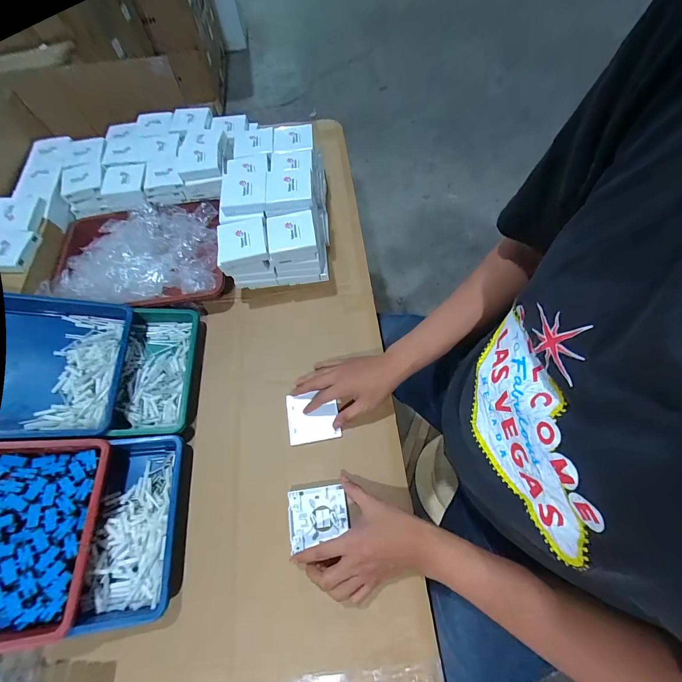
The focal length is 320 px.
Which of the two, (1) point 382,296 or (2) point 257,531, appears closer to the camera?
(2) point 257,531

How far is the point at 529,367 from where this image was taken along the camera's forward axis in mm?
290

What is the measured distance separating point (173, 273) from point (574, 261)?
662mm

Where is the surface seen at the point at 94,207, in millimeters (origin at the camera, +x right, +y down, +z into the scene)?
(-528, -284, 693)

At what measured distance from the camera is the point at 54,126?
2.761 ft

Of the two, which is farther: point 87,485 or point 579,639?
point 87,485

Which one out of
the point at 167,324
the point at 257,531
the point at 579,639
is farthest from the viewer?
the point at 167,324

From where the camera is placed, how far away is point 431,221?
1.694 m

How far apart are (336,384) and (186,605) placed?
14.89 inches

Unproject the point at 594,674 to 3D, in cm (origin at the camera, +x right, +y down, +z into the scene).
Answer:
(22.5, 29.6, 28.8)

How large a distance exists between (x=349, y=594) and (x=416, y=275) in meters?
1.479

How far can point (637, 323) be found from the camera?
18.8cm

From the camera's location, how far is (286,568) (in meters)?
0.512

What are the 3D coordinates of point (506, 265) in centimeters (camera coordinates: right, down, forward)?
(21.3, -9.7, 41.7)

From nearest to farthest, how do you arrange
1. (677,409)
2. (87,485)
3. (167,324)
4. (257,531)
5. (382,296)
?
(677,409) → (87,485) → (257,531) → (167,324) → (382,296)

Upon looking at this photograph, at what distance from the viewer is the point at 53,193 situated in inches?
25.65

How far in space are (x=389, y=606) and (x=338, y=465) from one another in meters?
0.215

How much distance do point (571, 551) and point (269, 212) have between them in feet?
1.989

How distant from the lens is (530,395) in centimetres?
27.6

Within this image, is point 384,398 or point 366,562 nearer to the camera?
point 366,562

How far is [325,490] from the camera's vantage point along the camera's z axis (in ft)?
1.630

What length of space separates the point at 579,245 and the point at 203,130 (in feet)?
2.552

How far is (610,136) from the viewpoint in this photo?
0.227 m
